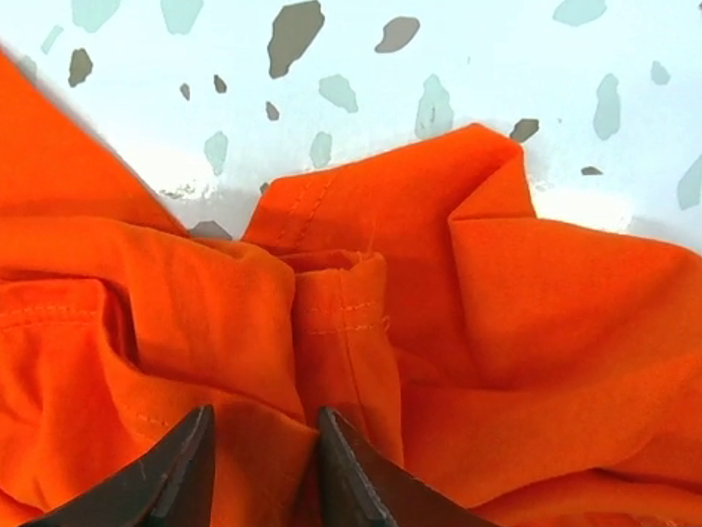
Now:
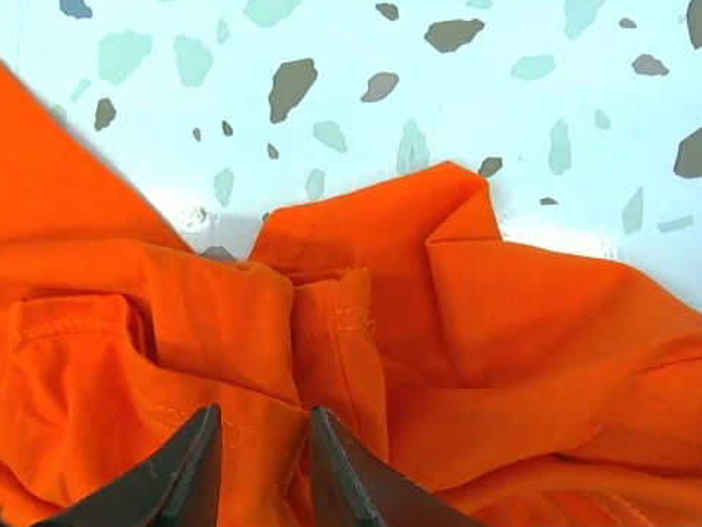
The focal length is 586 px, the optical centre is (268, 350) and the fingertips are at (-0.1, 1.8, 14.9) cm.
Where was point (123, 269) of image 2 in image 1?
[100, 251]
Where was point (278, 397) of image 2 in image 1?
[276, 406]
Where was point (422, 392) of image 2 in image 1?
[442, 394]
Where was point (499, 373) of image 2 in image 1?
[531, 374]
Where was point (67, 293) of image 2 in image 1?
[39, 276]
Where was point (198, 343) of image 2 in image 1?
[184, 341]
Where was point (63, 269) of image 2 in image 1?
[33, 249]
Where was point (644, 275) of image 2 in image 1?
out of view
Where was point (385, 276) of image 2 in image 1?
[400, 259]
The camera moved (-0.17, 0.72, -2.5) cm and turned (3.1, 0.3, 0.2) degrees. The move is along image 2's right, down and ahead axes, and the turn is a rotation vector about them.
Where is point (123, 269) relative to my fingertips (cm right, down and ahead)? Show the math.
Same point in image 1: (100, 251)
Lens distortion: small
Corrected for the turn = (100, 251) rotated by (-3.1, -0.3, -0.2) degrees = (98, 284)
Parallax in x = 98 - 123 = -25 px
Pixels from centre = 98 - 268 = -170 px
Depth = (focal length * move right - pixels from centre * move ahead) / parallax = (586 * (-0.17) - (-170) * (-2.5)) / (-25) = (-99.62 - 425) / (-25) = -524.62 / (-25) = 21.0 cm
Right of the camera = (x - centre x) * depth / focal length = (123 - 268) * 21.0 / 586 = -5.2 cm
Down from the camera = (y - centre y) * depth / focal length = (269 - 350) * 21.0 / 586 = -2.9 cm
From the fingertips = (right, down, depth) - fingertips = (-5.2, -2.9, 21.0) - (-0.1, 1.8, 14.9) = (-5.1, -4.7, 6.1) cm
Between the fingers? no
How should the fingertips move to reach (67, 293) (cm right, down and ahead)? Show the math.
Same point in image 1: (39, 276)
Lens distortion: small
Corrected for the turn = (39, 276) rotated by (-3.1, -0.3, -0.2) degrees = (36, 309)
Parallax in x = 36 - 67 = -31 px
Pixels from centre = 36 - 268 = -232 px
Depth = (focal length * move right - pixels from centre * move ahead) / parallax = (586 * (-0.17) - (-232) * (-2.5)) / (-31) = (-99.62 - 580) / (-31) = -679.62 / (-31) = 21.9 cm
Right of the camera = (x - centre x) * depth / focal length = (67 - 268) * 21.9 / 586 = -7.5 cm
Down from the camera = (y - centre y) * depth / focal length = (293 - 350) * 21.9 / 586 = -2.1 cm
From the fingertips = (right, down, depth) - fingertips = (-7.5, -2.1, 21.9) - (-0.1, 1.8, 14.9) = (-7.4, -3.9, 7.0) cm
Between the fingers? no
